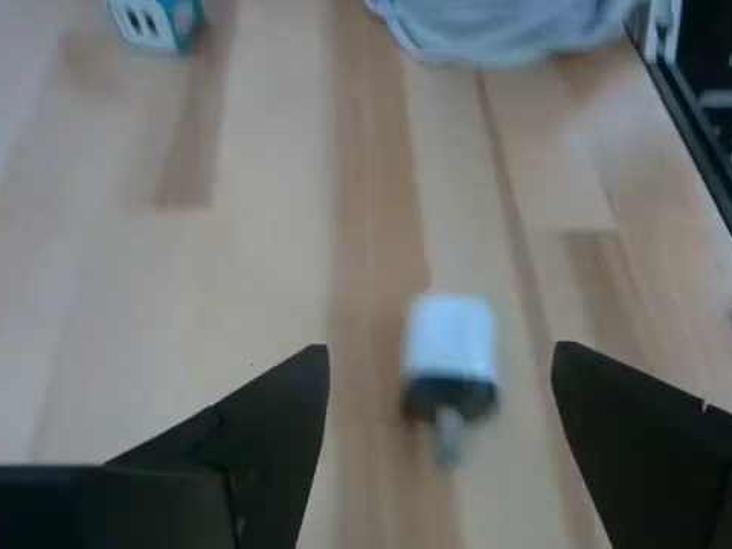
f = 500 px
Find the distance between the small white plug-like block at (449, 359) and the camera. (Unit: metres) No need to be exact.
0.15
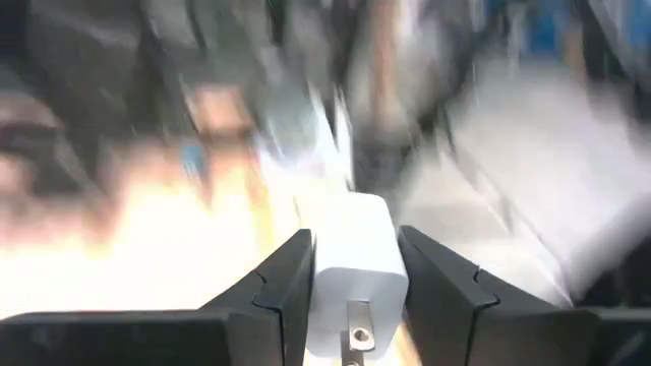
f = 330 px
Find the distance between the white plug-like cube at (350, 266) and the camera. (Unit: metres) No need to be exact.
0.09
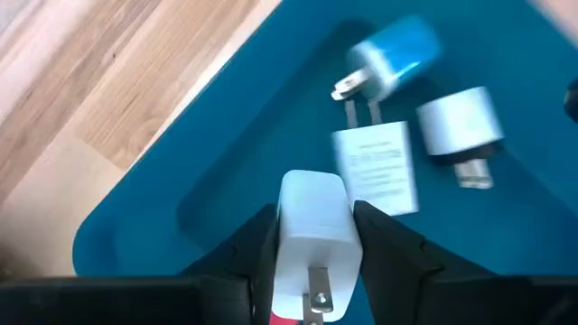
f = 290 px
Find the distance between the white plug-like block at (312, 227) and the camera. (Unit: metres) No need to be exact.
0.09
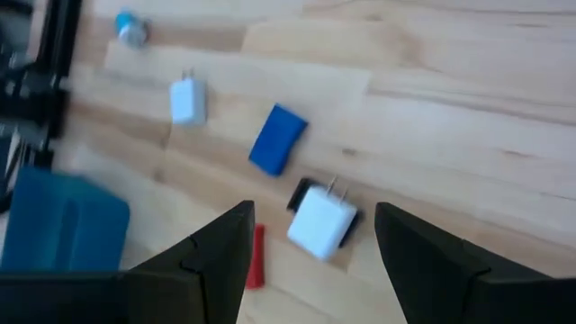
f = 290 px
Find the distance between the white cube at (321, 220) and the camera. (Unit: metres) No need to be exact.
0.23
